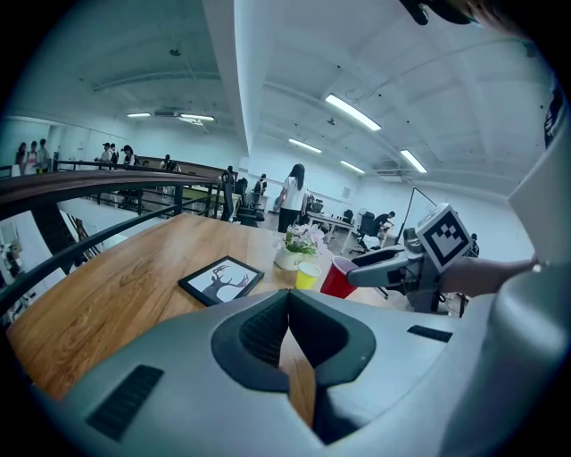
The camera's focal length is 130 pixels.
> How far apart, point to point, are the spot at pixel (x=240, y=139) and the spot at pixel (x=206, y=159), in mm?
2423 millimeters
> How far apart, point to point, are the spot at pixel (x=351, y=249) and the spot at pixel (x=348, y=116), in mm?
3677 millimeters
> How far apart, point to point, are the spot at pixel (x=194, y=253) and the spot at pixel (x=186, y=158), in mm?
5913 millimeters
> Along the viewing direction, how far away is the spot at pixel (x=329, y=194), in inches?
238.0 inches
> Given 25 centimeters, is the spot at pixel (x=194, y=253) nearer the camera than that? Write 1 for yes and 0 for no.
0
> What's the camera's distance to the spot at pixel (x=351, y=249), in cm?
377.5 centimeters
